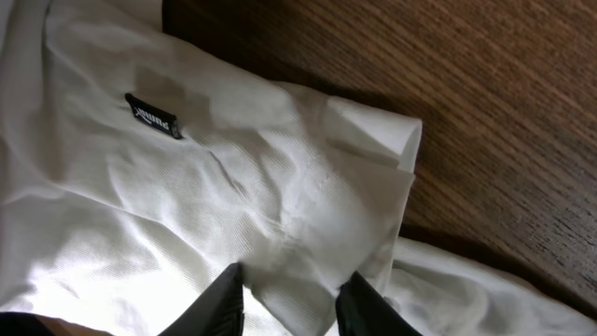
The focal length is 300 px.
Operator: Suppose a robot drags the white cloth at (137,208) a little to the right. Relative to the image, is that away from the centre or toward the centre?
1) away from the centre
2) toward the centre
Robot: 2
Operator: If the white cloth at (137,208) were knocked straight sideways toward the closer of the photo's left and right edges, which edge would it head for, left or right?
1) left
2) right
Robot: 1
